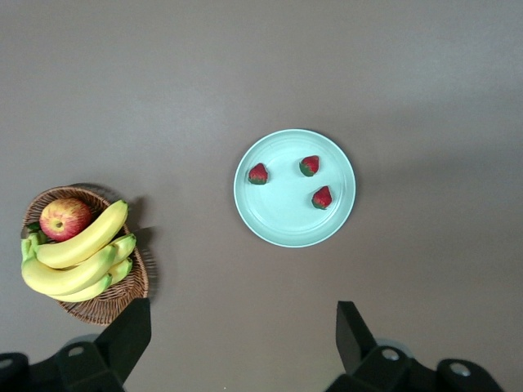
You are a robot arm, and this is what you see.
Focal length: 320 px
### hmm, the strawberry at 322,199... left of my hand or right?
right

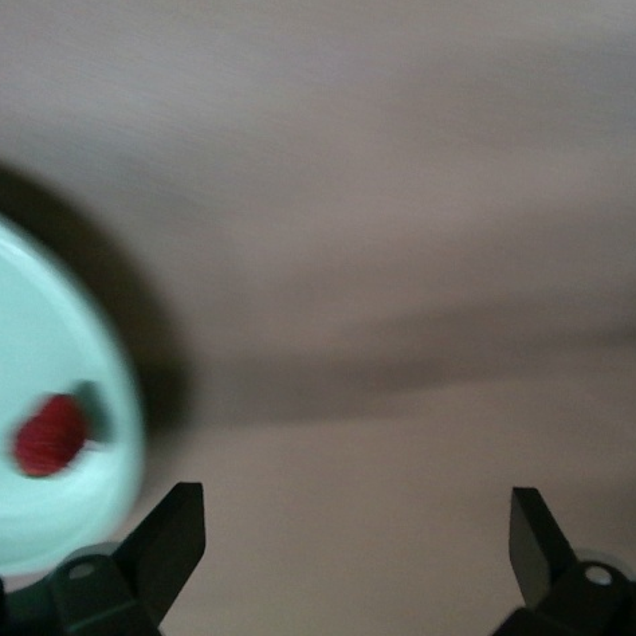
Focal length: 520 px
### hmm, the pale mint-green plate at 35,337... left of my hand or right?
left

